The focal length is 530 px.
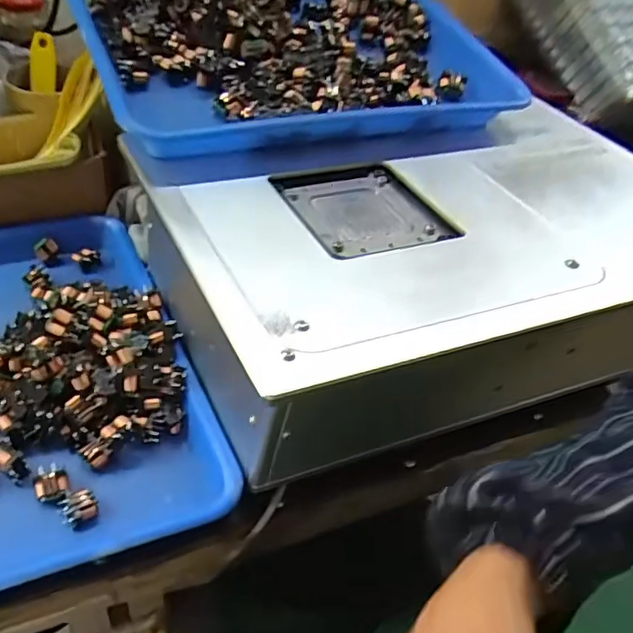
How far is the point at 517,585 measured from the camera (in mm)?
210

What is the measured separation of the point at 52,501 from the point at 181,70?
0.33 meters

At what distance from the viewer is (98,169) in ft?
1.56

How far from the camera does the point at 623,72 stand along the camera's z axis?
0.84 meters

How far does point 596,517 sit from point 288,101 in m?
0.33

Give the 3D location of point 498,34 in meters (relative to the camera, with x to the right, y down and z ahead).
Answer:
(0.278, -0.449, 1.022)

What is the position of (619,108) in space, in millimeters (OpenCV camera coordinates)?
(385, -263, 842)

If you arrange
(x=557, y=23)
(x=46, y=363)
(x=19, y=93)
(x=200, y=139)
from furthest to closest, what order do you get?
(x=557, y=23)
(x=19, y=93)
(x=200, y=139)
(x=46, y=363)

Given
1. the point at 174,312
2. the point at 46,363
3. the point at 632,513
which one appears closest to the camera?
the point at 632,513

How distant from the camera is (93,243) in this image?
48.5 cm

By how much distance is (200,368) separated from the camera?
1.197 ft

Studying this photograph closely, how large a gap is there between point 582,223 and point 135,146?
11.99 inches

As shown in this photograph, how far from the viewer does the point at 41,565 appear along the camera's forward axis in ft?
0.82

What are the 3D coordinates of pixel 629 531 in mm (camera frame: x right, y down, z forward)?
(122, 89, 229)

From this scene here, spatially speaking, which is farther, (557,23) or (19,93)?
(557,23)

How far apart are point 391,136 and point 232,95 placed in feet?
0.42

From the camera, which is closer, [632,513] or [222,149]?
[632,513]

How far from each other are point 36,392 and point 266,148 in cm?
23.6

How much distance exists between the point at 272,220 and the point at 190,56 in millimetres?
178

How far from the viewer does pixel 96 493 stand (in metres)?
0.31

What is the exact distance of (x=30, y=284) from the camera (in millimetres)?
430

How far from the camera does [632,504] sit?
23.1 cm

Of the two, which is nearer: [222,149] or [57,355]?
[57,355]
